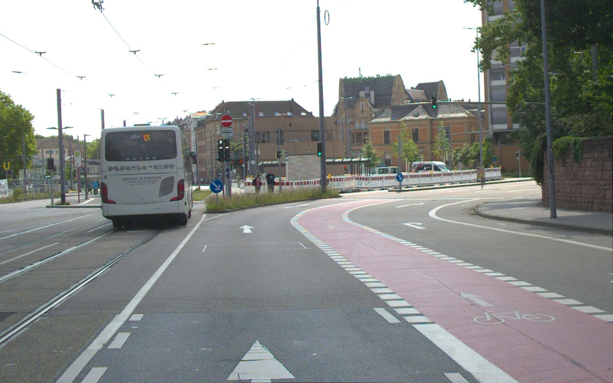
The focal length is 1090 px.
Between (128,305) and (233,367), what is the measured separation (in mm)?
4732

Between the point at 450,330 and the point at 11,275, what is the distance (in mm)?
10062

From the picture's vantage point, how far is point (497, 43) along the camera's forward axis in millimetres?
58065

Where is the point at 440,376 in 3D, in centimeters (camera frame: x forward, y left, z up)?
(801, -100, -137)

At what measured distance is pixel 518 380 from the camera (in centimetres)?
780

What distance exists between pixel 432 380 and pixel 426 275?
26.6 feet

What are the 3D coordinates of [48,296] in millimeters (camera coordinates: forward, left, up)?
(14390, 3367, -1430)

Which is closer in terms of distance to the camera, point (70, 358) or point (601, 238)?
point (70, 358)

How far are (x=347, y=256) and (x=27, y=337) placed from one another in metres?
10.0

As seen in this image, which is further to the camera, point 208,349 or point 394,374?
point 208,349

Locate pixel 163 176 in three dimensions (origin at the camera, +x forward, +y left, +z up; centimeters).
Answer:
(3336, 429, 32)

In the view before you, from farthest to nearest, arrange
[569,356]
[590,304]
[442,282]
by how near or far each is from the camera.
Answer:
[442,282], [590,304], [569,356]

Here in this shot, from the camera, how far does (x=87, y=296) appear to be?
568 inches

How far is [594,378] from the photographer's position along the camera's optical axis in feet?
25.6

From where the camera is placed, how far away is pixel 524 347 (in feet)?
30.3

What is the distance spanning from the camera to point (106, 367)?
29.1 feet

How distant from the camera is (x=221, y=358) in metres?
9.04

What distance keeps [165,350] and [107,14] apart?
50.5 feet

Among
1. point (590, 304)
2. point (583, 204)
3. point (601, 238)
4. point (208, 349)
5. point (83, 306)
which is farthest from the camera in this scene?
point (583, 204)

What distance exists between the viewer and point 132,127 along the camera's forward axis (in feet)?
110

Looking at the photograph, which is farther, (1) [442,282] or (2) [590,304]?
(1) [442,282]

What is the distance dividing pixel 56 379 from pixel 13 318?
14.2 ft

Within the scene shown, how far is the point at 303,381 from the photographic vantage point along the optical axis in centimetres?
807
